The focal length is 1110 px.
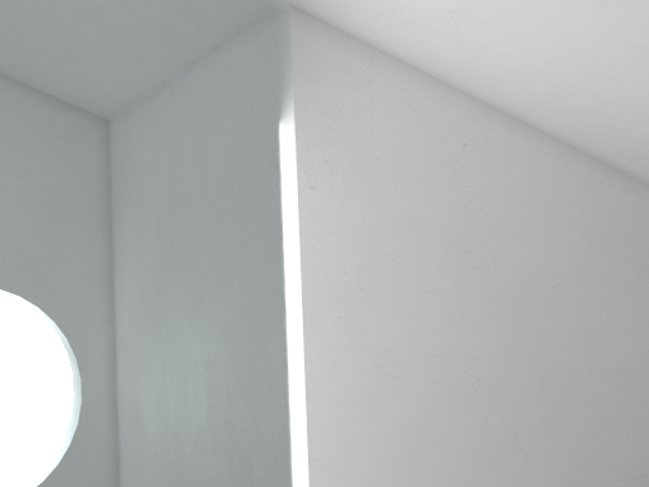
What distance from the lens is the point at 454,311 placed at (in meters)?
4.18

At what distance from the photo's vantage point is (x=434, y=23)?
367 centimetres

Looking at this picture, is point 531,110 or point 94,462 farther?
point 94,462

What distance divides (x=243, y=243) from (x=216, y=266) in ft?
1.31

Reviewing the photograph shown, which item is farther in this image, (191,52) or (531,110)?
(191,52)

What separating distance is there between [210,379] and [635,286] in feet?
6.24

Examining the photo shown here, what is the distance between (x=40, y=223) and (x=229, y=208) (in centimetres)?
257

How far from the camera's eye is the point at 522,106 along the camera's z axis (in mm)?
4153

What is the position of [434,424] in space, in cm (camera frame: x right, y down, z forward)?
(41, 66, 413)

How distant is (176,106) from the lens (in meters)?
5.47

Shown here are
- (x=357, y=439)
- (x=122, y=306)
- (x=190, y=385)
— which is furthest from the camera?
(x=122, y=306)

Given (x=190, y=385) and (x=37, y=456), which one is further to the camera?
(x=37, y=456)

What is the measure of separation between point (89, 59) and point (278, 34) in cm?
195

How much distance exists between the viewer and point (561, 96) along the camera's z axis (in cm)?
391

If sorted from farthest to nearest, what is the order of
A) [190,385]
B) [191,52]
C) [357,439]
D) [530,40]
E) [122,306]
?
[122,306] > [190,385] > [191,52] > [357,439] > [530,40]

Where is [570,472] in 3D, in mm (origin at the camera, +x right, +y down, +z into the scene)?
(950, 882, 4342)

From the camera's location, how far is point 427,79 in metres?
4.16

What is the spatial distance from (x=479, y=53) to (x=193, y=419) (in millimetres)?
2447

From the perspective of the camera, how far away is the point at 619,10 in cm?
312

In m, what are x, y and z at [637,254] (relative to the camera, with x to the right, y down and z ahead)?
(1.26, 0.04, 4.49)

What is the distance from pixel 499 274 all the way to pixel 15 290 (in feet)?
11.9

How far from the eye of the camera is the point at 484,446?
4207mm

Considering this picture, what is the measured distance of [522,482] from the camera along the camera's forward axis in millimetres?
4263
